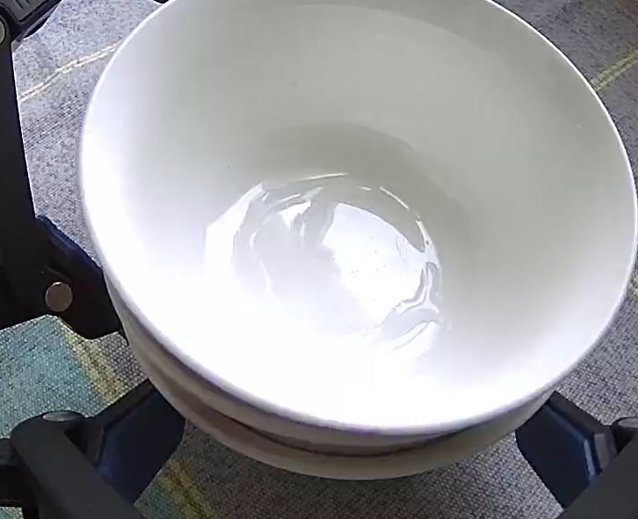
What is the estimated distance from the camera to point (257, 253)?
0.476 ft

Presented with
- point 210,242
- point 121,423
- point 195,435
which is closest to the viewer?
point 121,423

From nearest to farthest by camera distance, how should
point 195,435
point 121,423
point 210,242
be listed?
point 121,423 → point 210,242 → point 195,435

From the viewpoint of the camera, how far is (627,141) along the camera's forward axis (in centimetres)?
25.0

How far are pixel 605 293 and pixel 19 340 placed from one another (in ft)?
0.570

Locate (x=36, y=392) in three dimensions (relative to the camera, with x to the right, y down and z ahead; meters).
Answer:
(-0.088, 0.042, 0.189)

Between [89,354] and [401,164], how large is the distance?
11.4cm

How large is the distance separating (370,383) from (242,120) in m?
0.064

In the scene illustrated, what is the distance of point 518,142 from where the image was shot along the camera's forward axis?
0.457 ft

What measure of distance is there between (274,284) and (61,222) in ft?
0.388

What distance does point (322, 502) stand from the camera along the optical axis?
17.2 cm

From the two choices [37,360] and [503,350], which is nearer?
[503,350]

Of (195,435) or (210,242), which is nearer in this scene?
(210,242)

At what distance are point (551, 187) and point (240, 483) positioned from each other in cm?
11.4

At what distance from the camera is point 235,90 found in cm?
14.0

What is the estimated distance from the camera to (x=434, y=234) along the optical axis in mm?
151

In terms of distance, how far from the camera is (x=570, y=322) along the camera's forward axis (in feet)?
0.357

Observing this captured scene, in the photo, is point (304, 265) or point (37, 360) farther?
point (37, 360)

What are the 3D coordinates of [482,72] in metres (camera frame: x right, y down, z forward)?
(0.037, -0.043, 0.143)

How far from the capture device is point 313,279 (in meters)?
0.144

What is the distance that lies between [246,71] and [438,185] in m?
0.052

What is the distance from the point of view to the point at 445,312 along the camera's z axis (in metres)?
0.140

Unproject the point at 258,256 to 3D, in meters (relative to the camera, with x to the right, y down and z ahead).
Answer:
(-0.013, -0.001, 0.145)
